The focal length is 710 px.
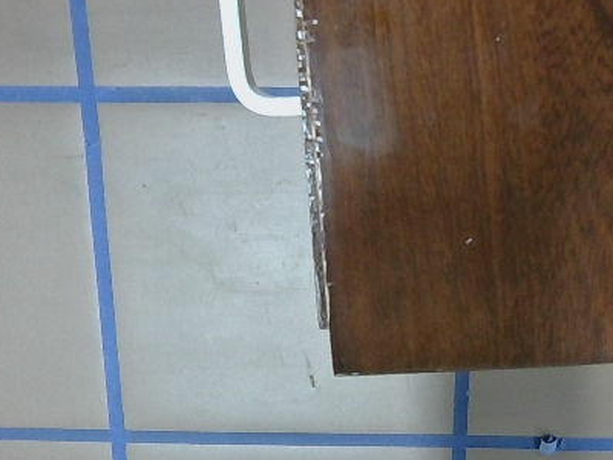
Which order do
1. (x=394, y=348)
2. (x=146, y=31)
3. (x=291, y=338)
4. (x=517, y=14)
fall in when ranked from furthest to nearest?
(x=291, y=338) > (x=146, y=31) > (x=394, y=348) > (x=517, y=14)

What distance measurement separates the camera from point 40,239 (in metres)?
0.49

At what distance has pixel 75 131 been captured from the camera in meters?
0.47

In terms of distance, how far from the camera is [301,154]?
45.3cm

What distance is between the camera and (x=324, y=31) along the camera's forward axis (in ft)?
0.75

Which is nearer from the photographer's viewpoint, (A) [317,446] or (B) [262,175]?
(B) [262,175]

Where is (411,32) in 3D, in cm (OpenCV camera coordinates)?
(3.3, -6.3, 22.4)

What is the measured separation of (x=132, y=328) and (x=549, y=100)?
1.155 ft

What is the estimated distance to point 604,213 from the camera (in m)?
0.23

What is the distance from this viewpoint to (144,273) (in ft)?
1.59

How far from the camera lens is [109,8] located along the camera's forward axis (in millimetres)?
446

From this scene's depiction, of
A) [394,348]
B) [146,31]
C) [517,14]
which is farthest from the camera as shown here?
[146,31]

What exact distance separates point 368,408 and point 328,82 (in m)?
0.31

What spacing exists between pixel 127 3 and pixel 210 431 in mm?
289

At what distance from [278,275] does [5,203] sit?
183mm

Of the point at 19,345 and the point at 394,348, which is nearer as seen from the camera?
the point at 394,348

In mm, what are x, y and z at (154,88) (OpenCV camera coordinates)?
(-94, -88, 454)

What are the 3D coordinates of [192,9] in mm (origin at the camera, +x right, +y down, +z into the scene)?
(-69, -133, 440)

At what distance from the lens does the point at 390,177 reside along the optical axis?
0.772 ft

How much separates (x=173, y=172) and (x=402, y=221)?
25.8 cm

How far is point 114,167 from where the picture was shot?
470 mm

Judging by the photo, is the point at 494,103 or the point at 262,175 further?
the point at 262,175
